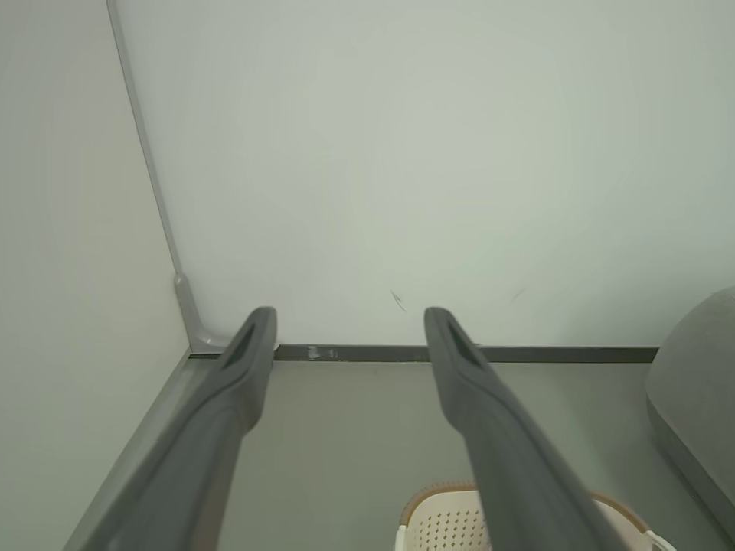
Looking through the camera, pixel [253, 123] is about 73.6 cm away.
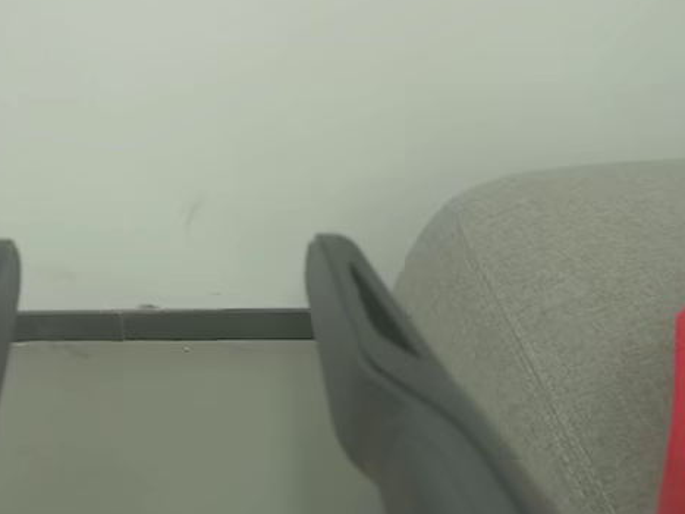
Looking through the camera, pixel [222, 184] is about 85.6 cm away.
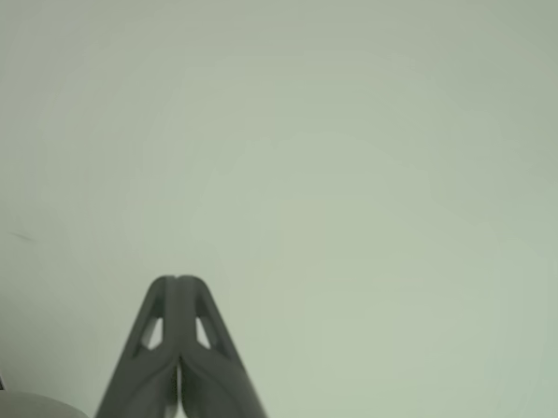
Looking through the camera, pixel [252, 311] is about 52.0 cm away.
